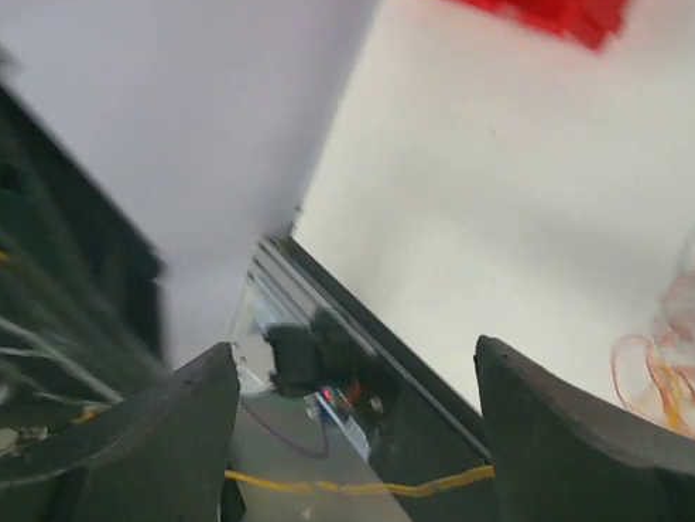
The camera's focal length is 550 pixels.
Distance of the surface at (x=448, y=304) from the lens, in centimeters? 63.8 centimeters from the camera.
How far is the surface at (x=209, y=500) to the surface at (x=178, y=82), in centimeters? About 74.2 centimeters.
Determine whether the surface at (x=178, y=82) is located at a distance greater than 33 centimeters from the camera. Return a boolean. True
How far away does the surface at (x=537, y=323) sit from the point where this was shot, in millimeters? Around 547 millimeters.
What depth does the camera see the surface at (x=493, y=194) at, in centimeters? 60.6 centimeters from the camera.
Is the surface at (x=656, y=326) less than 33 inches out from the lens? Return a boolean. True
